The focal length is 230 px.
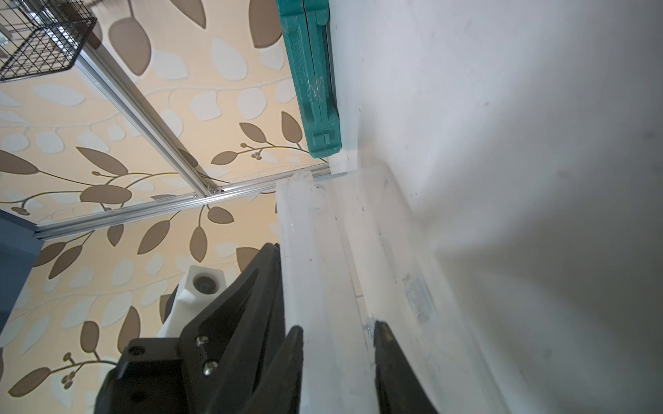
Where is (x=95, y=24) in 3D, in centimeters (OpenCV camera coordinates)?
(-40.3, -27.9, 38.7)

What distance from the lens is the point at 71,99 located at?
0.46 metres

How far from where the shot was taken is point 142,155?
1.998 ft

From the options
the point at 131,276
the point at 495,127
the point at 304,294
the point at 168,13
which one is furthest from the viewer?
the point at 131,276

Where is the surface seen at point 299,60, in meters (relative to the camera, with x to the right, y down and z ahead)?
(-0.045, -0.163, 0.284)

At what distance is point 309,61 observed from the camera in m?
0.27

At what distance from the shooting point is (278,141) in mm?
682

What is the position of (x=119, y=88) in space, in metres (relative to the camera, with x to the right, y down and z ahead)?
(-0.421, -0.209, 0.449)

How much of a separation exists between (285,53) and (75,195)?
72.0cm

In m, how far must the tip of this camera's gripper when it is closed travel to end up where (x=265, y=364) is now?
0.07

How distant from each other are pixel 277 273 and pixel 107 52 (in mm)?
551

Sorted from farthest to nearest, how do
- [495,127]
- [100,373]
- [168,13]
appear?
[100,373]
[168,13]
[495,127]

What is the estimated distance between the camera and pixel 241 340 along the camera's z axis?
0.12 metres

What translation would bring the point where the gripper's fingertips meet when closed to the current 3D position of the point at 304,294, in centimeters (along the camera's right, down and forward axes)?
(-1.6, -1.0, 1.7)

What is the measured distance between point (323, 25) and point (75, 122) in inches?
23.64

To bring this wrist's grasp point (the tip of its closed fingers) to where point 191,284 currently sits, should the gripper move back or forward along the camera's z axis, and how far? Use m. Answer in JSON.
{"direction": "forward", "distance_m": 0.107}

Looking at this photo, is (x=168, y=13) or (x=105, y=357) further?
(x=105, y=357)

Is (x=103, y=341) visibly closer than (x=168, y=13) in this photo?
No

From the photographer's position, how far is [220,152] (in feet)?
2.17

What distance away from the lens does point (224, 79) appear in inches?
19.83

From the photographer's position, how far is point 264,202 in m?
0.77

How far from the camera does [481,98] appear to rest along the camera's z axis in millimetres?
66

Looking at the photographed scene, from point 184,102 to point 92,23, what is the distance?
181 mm

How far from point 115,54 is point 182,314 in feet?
1.64

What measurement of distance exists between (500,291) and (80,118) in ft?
2.50

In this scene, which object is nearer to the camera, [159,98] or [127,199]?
[159,98]

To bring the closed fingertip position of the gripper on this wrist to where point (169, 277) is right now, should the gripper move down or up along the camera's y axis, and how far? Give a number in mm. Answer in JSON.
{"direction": "down", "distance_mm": 148}
